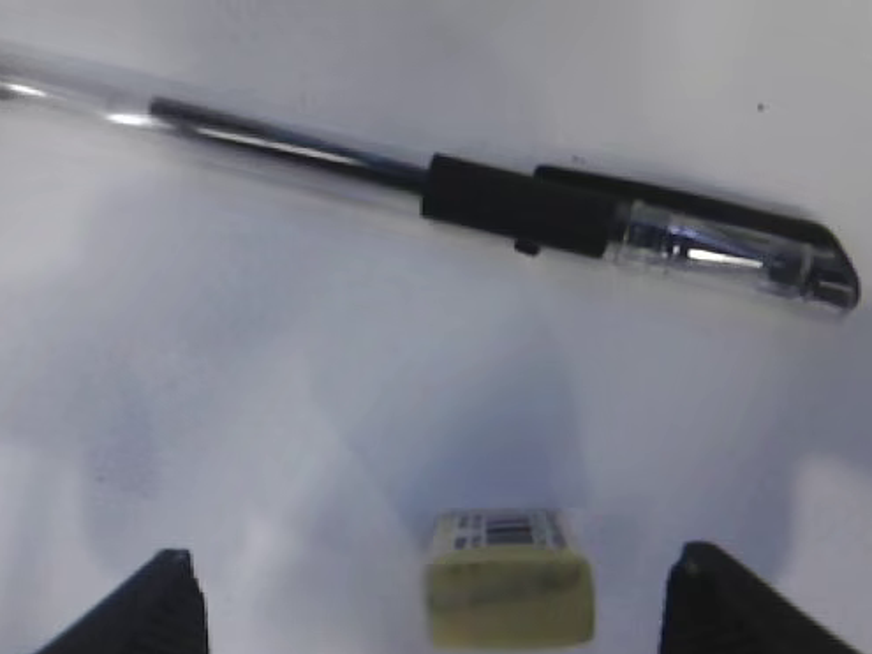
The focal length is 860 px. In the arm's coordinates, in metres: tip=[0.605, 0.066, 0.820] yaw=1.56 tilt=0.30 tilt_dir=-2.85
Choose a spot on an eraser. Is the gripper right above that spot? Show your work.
Eraser: pixel (513, 579)
Going straight down, the gripper lands at: (428, 572)
Error right in the image ≈ 0.012 m
Error up in the image ≈ 0.001 m
Image right, in the arm's axes = (cos(yaw), sin(yaw)) = (cos(1.56), sin(1.56)) = (0.011, 1.000)
Image up, in the arm's axes = (-sin(yaw), cos(yaw)) = (-1.000, 0.011)
Move = error right × image right + error up × image up = 0.012 × (0.011, 1.000) + 0.001 × (-1.000, 0.011) = (-0.001, 0.012) m
Goal = tip + move = (0.605, 0.066) + (-0.001, 0.012) = (0.604, 0.078) m
Distance to move = √((-0.001)² + 0.012²) = 0.012 m
Lined up (within 0.02 m)? 0.012 < 0.02, so yes
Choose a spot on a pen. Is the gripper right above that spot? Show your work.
Pen: pixel (400, 171)
Going straight down, the gripper lands at: (428, 572)
Error right in the image ≈ -0.006 m
Error up in the image ≈ 0.058 m
Image right, in the arm's axes = (cos(yaw), sin(yaw)) = (cos(1.56), sin(1.56)) = (0.011, 1.000)
Image up, in the arm's axes = (-sin(yaw), cos(yaw)) = (-1.000, 0.011)
Move = error right × image right + error up × image up = -0.006 × (0.011, 1.000) + 0.058 × (-1.000, 0.011) = (-0.058, -0.005) m
Goal = tip + move = (0.605, 0.066) + (-0.058, -0.005) = (0.547, 0.061) m
Distance to move = √((-0.058)² + (-0.005)²) = 0.058 m
Lined up (within 0.02 m)? 0.058 ≥ 0.02, so no
